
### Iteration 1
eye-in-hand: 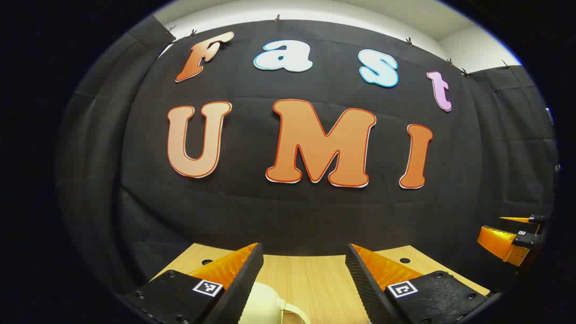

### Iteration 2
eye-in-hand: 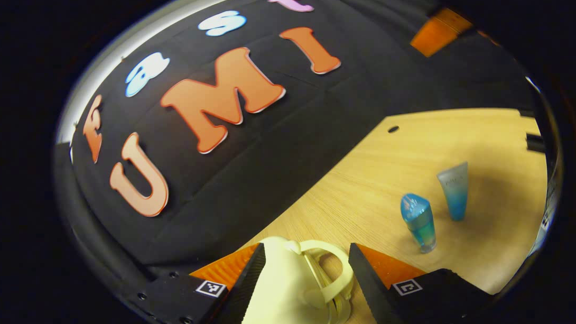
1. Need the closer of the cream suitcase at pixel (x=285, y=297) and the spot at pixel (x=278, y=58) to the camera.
cream suitcase at pixel (x=285, y=297)
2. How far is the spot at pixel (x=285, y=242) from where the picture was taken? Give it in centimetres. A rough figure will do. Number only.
31
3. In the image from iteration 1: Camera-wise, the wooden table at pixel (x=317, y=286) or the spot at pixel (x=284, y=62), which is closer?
wooden table at pixel (x=317, y=286)
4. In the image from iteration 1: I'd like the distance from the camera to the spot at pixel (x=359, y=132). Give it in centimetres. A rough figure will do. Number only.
62
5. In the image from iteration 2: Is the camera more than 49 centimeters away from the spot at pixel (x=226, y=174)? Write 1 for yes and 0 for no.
1
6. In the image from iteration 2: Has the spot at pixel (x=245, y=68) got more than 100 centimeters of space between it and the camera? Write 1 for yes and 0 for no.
0
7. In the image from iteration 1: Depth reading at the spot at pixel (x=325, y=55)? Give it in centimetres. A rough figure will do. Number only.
64
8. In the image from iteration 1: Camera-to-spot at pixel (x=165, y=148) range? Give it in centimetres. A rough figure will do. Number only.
68
